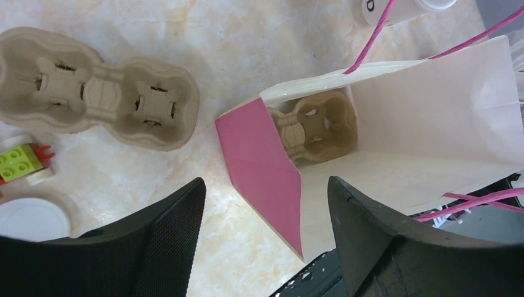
Q1. If a vertical crop line were drawn between the loose white lid near (31, 219) and the brown pulp cup carrier near (315, 124), which side, right or left, should you keep to retain the loose white lid near (31, 219)?
(A) left
(B) right
A1. (A) left

Q2. Which would survive longer if the image were gradually cropped from the left: the loose white lid near (31, 219) or the brown pulp cup carrier near (315, 124)?
(A) the brown pulp cup carrier
(B) the loose white lid
A2. (A) the brown pulp cup carrier

